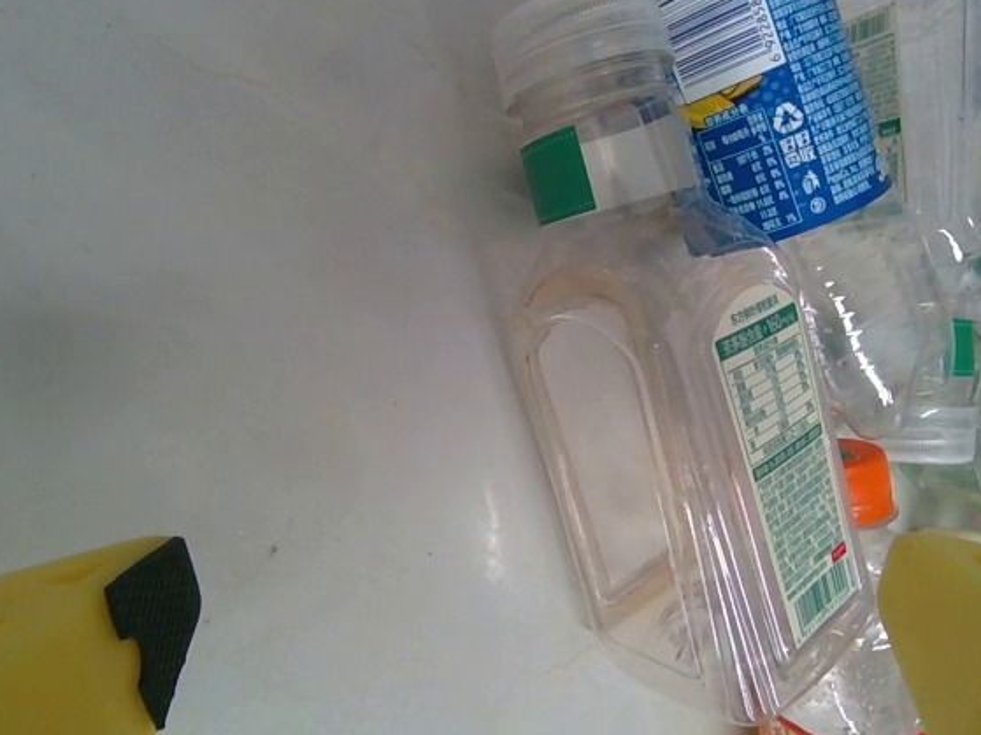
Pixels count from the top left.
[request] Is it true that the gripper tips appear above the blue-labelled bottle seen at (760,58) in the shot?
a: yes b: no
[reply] b
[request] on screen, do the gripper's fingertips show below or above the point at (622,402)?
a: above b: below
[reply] b
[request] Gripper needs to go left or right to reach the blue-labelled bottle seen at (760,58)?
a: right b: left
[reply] a
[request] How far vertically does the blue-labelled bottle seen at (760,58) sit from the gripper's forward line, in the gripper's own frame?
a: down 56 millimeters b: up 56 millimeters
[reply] b
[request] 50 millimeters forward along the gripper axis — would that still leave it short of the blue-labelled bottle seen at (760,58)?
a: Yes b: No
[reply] a
